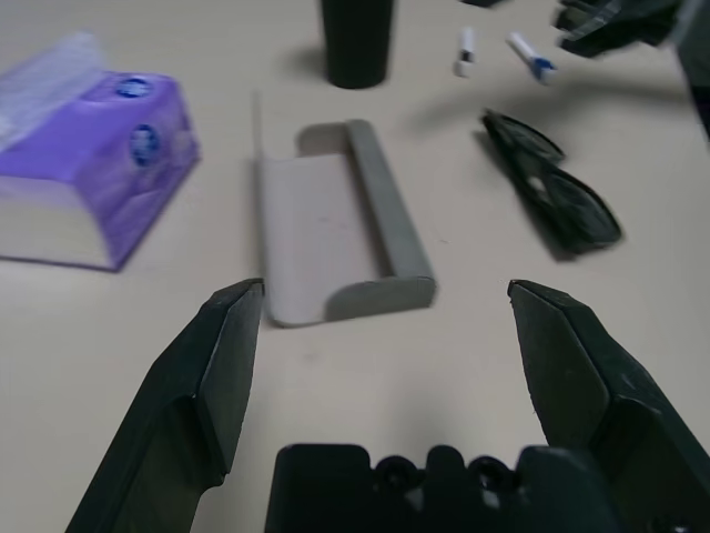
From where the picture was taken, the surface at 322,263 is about 0.246 m away.
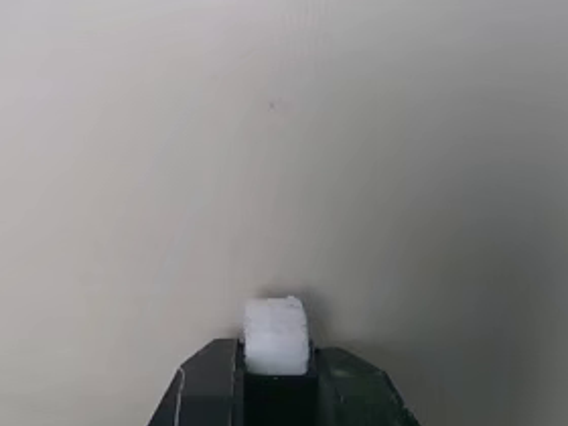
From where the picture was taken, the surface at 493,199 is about 0.132 m away.
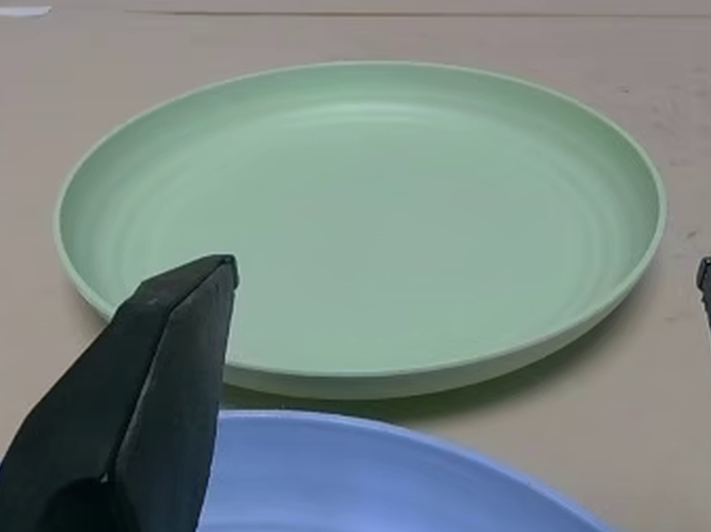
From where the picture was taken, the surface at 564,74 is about 0.398 m away.
